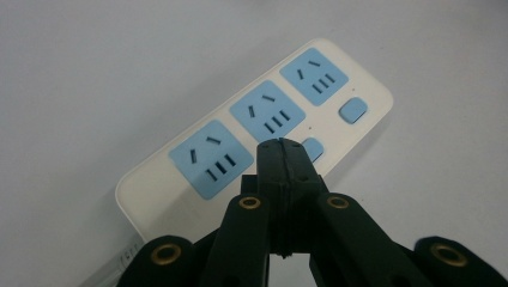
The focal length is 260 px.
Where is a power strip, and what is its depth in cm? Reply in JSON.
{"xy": [258, 128], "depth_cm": 15.0}
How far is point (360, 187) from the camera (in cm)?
17.4
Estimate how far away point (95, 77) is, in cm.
18.6
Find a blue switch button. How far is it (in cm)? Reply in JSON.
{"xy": [313, 147], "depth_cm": 14.9}
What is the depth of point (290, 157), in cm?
9.0
